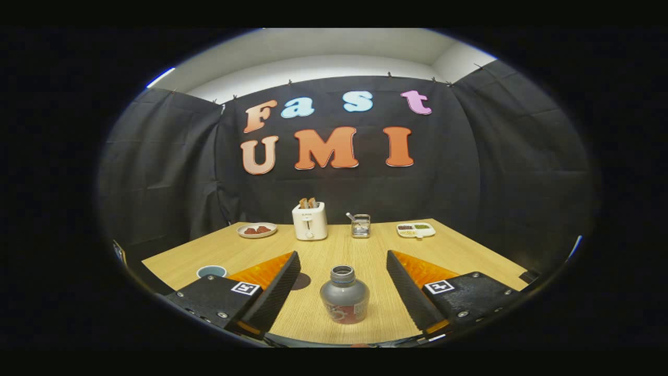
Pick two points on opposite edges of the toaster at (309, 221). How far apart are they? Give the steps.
Real span ≈ 14.8 cm
Opposite edges: (294, 224), (326, 219)
Apparent span = sqrt((326 - 294)^2 + (224 - 219)^2) = 32 px
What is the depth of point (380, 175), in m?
0.92
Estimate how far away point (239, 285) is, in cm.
6.8
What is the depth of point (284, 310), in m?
0.26
